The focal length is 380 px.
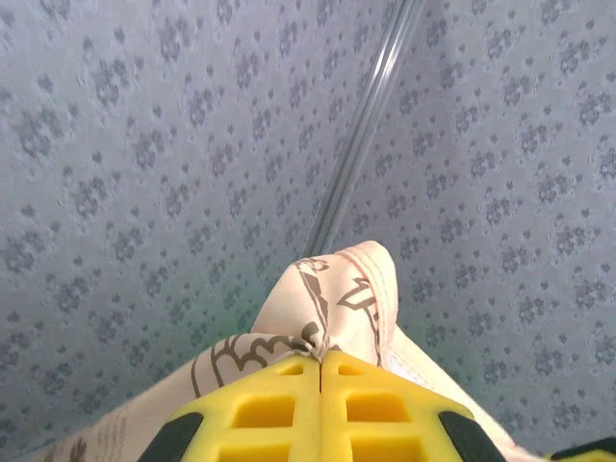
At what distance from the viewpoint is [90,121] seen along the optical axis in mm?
393

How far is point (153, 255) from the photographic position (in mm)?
530

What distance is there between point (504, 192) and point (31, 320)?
2.322 feet

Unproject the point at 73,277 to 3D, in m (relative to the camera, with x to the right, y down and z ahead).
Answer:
(-0.289, 0.056, 0.452)

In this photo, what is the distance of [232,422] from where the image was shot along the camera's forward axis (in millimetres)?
64

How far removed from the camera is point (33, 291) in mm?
422

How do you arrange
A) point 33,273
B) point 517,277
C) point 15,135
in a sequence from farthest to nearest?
point 517,277, point 33,273, point 15,135

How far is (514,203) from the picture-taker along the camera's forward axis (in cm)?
63.3

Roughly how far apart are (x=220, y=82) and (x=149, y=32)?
110 millimetres

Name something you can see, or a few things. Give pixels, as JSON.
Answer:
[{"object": "printed fabric", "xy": [337, 298]}]

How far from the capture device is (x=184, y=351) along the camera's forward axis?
0.671 metres

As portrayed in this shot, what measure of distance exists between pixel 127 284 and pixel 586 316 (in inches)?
27.02

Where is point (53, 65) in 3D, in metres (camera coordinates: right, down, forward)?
(-0.241, -0.154, 0.348)

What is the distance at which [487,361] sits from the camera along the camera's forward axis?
66.4cm

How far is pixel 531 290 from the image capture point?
0.622 m

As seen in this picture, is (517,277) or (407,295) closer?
(517,277)

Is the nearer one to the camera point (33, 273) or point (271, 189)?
point (33, 273)

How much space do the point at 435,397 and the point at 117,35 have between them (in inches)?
17.45
